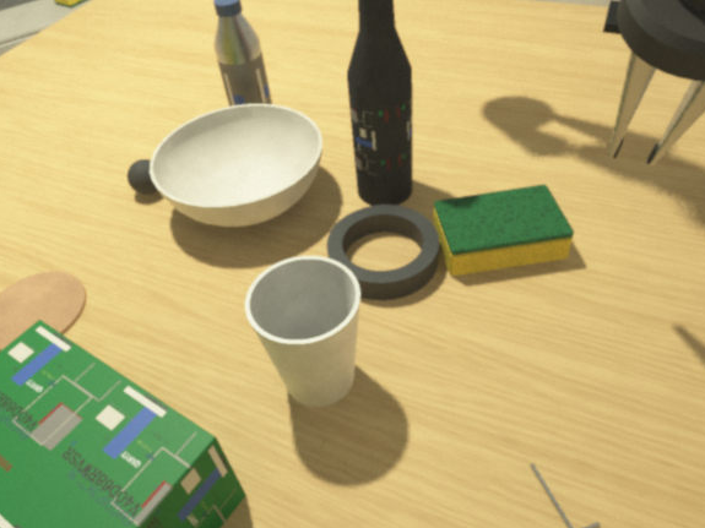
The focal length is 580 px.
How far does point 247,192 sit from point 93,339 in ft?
0.741

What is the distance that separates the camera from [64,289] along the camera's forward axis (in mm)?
564

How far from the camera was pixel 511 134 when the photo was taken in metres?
0.689

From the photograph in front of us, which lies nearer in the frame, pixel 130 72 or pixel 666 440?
pixel 666 440

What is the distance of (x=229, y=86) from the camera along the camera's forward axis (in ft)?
2.282

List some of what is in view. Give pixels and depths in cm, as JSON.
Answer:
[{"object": "ball", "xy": [141, 178], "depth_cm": 63.7}, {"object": "bottle", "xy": [239, 54], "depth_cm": 66.4}, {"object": "sponge", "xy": [502, 229], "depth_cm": 53.0}]

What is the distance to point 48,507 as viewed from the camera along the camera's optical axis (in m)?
0.325

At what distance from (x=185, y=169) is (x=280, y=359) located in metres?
0.328

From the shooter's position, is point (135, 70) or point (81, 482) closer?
point (81, 482)

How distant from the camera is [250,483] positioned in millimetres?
417

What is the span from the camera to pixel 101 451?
13.68 inches

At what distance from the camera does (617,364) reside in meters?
0.463

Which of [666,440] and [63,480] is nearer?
[63,480]

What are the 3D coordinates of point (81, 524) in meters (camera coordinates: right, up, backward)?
(-0.150, -0.145, -0.317)

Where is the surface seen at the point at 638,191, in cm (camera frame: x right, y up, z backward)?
(29.1, 7.4, -60.2)

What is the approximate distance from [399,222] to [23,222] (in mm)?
422

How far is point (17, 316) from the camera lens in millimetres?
544

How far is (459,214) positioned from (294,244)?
0.541ft
